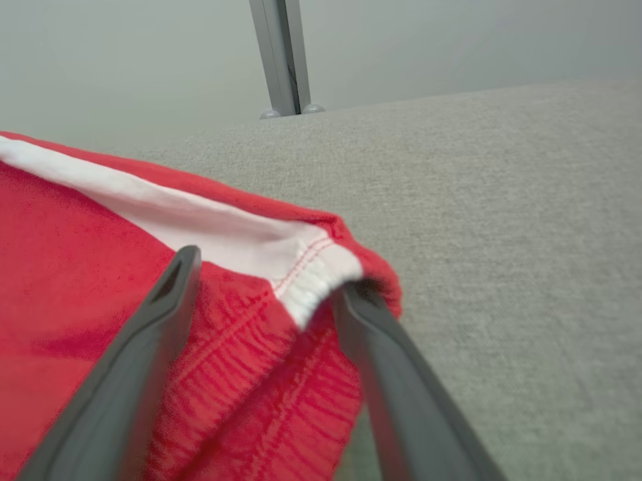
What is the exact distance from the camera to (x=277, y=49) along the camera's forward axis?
1.623ft

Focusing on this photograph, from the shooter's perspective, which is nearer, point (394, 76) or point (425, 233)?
point (425, 233)

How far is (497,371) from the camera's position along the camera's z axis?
11.0 centimetres

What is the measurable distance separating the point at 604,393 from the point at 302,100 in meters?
0.523

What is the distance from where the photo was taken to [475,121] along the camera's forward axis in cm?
22.6

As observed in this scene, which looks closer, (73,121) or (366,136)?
(366,136)

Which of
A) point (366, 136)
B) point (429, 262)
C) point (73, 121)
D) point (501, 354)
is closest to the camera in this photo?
point (501, 354)

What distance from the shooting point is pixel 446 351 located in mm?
115

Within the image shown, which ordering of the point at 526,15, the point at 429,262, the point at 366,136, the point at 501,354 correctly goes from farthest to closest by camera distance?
the point at 526,15 → the point at 366,136 → the point at 429,262 → the point at 501,354

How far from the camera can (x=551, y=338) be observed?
0.116m

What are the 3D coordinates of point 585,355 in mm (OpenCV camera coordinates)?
(77, 34, 112)

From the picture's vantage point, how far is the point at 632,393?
0.103 meters

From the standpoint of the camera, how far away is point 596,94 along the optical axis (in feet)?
0.783

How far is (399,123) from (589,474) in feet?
0.650

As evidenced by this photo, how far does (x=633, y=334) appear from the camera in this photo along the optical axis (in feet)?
0.380

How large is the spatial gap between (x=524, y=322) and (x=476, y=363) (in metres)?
0.023

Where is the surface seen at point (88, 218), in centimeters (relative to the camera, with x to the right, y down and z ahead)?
(-10.4, -1.0, 14.2)

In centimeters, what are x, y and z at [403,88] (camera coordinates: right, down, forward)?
(11.8, -22.3, 52.9)

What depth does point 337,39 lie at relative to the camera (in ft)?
1.586

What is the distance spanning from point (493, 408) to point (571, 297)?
0.167 ft

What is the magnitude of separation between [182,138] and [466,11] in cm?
40.6

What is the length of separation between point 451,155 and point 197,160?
0.156m

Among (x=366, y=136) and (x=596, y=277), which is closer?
(x=596, y=277)
